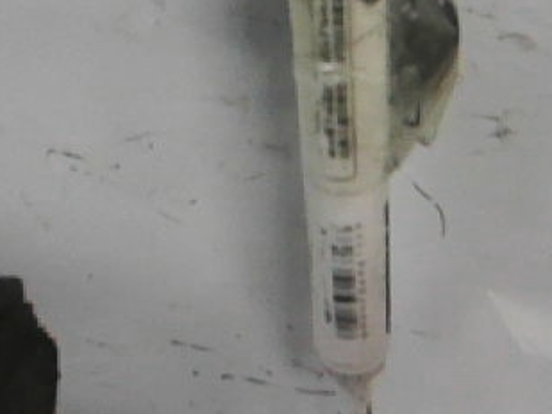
How far does pixel (9,38) lie from the point of view of this shot? About 6.7 inches.
distance from camera to pixel (41,357)? It's 4.5 inches away.
Depth to pixel (179,388), please. Its depth is about 8.1 inches.
How far off is pixel (549,4) from whoever took this picture? Its depth is about 6.0 inches.
How far from the camera would you say pixel (125,373) is? The depth is 8.1 inches.
